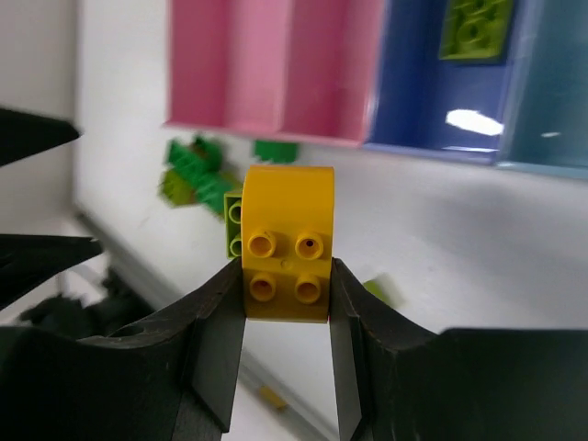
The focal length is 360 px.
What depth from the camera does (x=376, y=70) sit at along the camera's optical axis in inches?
7.94

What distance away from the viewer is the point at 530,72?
0.177 meters

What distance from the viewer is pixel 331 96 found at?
0.930 ft

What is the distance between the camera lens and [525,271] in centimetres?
23.6

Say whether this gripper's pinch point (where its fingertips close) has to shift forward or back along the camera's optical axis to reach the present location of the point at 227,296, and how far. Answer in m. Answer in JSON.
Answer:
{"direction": "back", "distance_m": 0.046}

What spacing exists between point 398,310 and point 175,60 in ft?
0.991

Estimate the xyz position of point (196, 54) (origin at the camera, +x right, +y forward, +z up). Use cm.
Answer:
(-10.3, 34.9, 15.9)

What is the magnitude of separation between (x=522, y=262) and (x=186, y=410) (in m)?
0.237

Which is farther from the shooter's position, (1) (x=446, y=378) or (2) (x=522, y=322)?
(2) (x=522, y=322)

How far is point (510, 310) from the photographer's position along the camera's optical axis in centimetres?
24.5

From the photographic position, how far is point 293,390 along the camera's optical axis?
1.301 feet

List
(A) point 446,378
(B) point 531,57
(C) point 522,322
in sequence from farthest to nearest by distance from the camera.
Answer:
1. (C) point 522,322
2. (B) point 531,57
3. (A) point 446,378

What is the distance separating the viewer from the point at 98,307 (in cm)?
52.8

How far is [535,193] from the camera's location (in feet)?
0.746

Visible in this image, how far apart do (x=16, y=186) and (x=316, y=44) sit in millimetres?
662

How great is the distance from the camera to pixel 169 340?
6.5 cm

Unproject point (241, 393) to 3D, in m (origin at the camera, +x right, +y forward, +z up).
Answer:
(-0.078, 0.459, -0.225)

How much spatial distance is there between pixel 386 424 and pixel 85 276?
0.852 metres

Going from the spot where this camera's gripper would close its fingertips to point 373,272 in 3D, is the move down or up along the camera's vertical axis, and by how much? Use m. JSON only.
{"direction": "down", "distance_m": 0.028}

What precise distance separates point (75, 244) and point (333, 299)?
0.158 m

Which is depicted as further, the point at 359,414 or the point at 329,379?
the point at 329,379

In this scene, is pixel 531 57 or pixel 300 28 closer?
pixel 531 57

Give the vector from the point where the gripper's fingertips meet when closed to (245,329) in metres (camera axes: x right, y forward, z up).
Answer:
(-0.063, 0.292, -0.117)

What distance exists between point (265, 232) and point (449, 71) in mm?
196

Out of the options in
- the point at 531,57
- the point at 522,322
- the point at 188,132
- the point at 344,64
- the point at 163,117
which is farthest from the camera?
the point at 163,117

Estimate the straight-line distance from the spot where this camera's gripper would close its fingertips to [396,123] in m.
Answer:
0.128

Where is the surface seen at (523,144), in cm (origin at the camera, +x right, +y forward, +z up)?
(11.8, 19.1, 3.9)
